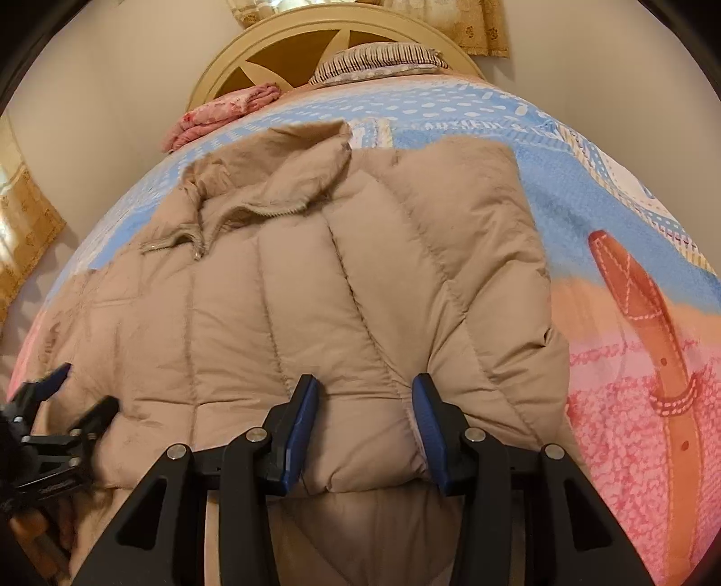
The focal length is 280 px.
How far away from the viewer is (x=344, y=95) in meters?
0.667

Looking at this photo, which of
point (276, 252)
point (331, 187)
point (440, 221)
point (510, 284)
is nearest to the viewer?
point (510, 284)

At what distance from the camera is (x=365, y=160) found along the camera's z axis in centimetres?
23.0

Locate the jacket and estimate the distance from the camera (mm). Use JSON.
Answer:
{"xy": [316, 293], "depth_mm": 135}

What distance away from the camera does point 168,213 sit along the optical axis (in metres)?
0.245

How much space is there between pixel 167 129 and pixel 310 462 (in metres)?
2.330

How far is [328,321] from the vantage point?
12.8 cm

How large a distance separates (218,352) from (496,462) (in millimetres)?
126

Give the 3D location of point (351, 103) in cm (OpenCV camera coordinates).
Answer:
(-3.3, -51.9, 55.3)

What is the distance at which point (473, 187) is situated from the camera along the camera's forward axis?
0.133m

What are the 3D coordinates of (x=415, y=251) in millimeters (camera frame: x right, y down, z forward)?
(25, -28, 131)

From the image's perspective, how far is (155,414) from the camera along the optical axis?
0.330 feet

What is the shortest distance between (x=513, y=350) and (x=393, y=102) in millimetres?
633

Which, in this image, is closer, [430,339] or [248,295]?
[430,339]

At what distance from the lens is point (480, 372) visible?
0.296 feet

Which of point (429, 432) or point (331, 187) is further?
point (331, 187)

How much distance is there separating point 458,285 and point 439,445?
0.069 metres

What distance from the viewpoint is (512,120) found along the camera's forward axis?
0.332 meters
